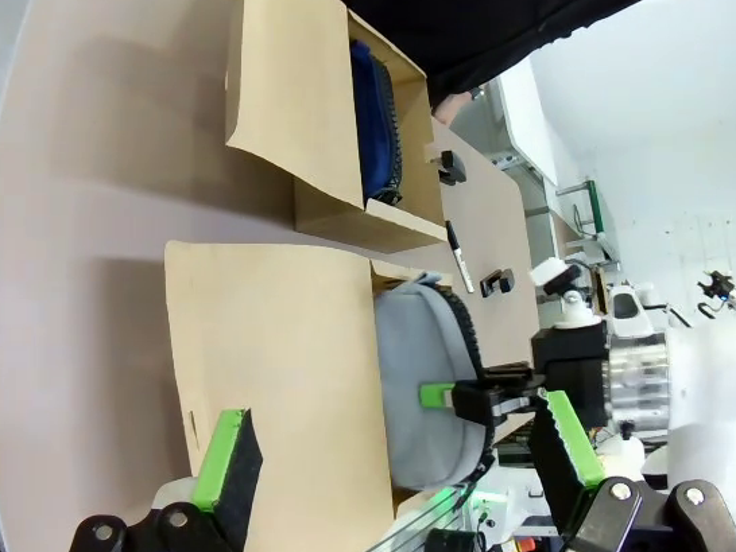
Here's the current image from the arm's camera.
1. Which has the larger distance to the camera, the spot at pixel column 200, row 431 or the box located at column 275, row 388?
The box located at column 275, row 388
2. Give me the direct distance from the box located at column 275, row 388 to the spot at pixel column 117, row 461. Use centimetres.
12.9 cm
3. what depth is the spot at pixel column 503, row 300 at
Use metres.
0.975 m
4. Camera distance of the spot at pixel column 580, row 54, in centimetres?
244.8 cm
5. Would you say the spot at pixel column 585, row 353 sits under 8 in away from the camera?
No
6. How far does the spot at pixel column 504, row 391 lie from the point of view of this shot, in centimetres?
39.3 cm
